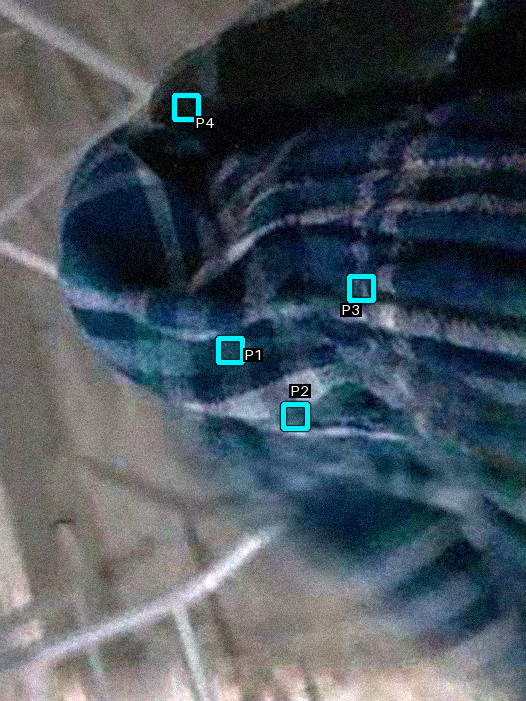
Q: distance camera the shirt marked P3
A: 68 mm.
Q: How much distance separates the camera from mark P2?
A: 83 mm.
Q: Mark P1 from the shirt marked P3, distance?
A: 17 mm.
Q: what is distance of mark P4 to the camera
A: 78 mm.
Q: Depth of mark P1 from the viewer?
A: 80 mm.
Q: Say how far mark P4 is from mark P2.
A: 29 mm.
